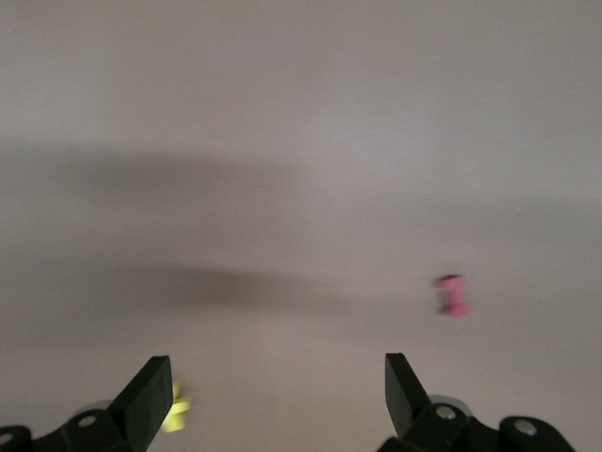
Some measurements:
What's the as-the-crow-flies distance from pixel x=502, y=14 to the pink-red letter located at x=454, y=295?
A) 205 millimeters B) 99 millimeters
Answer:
A)
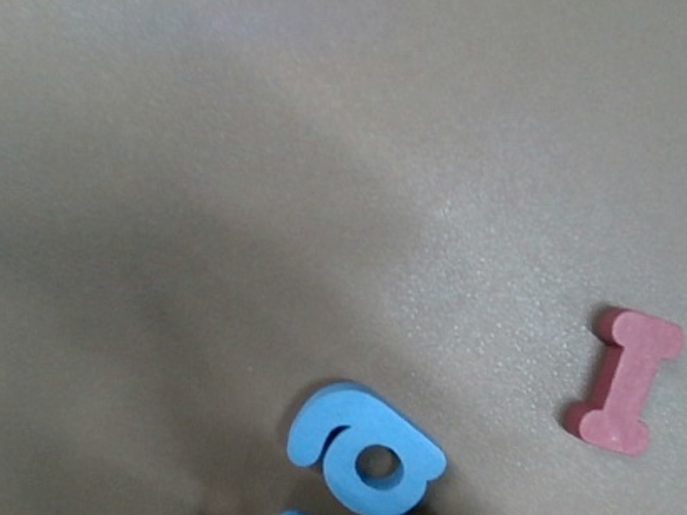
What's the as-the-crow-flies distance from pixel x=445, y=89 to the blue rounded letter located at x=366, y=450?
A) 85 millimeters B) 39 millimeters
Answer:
A)
